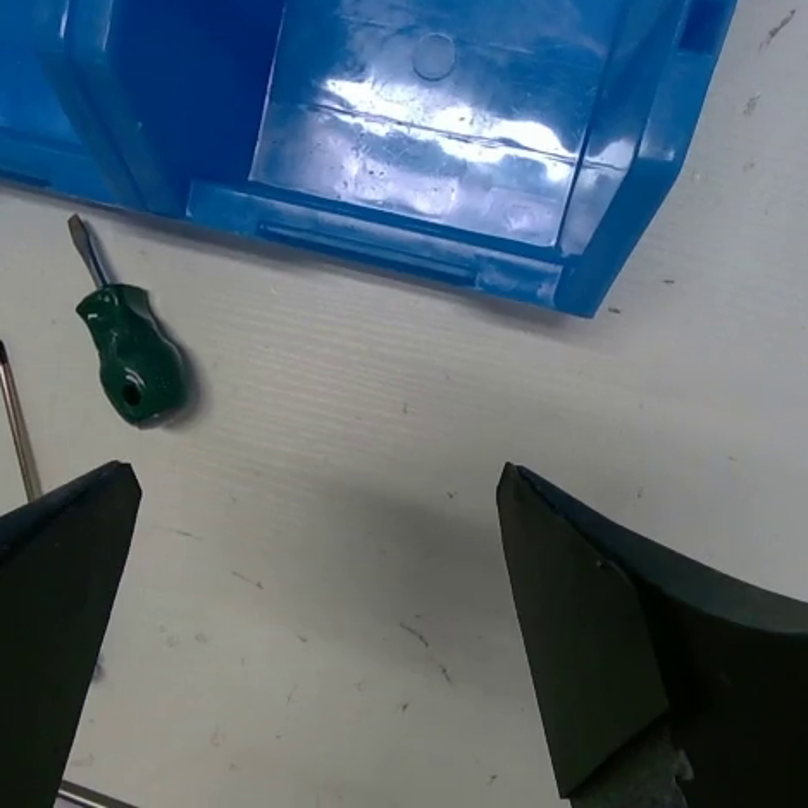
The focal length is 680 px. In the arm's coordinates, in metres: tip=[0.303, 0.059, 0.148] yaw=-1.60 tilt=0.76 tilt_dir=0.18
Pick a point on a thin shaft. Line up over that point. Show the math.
Thin shaft: at (14, 421)
Spot straight below the gripper: (393, 398)
Gap right in the picture ≈ -0.178 m
Gap up in the picture ≈ -0.017 m
Picture right, in the arm's axes = (cos(yaw), sin(yaw)) = (cos(-1.60), sin(-1.60)) = (-0.029, -1.000)
Picture up, in the arm's axes = (-sin(yaw), cos(yaw)) = (1.000, -0.029)
Move = gap right × picture right + gap up × picture up = -0.178 × (-0.029, -1.000) + (-0.017) × (1.000, -0.029) = (-0.012, 0.178) m
Target = tip + move = (0.303, 0.059) + (-0.012, 0.178) = (0.291, 0.237) m
Distance to move = √((-0.012)² + 0.178²) = 0.178 m
Lined up before moving (within 0.02 m)? 0.178 ≥ 0.02, so no
